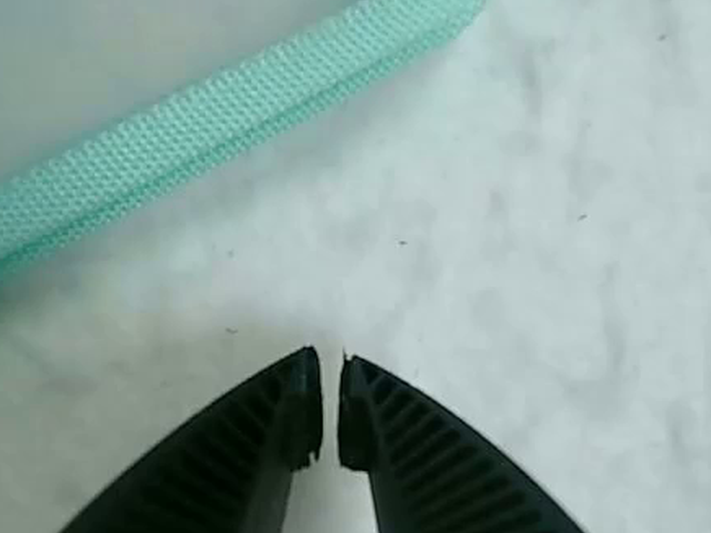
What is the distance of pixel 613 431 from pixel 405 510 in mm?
68

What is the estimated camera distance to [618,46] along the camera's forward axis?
0.158m

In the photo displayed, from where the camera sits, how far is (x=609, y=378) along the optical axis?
5.90 inches

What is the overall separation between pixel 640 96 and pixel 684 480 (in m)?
0.081

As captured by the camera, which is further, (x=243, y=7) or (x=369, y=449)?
(x=243, y=7)

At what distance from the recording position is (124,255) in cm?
15.4

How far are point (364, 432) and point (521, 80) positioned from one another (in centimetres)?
8.5

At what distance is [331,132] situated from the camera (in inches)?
6.12

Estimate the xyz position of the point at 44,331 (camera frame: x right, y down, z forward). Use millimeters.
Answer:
(-64, 14, 155)

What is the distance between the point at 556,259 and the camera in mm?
153

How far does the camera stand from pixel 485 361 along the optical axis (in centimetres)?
14.8

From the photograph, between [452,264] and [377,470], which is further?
[452,264]

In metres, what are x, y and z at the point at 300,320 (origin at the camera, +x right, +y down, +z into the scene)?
(-0.011, 0.011, 0.151)

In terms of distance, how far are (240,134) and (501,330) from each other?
0.220 feet

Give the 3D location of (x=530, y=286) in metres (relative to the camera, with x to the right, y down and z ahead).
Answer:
(0.037, 0.004, 0.152)

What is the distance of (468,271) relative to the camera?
0.488 ft

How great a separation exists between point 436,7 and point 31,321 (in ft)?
0.344

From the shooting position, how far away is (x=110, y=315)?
155 millimetres

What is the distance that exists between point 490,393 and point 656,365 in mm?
36

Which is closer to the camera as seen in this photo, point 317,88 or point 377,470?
point 377,470

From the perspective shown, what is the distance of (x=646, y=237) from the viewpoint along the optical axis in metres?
0.153
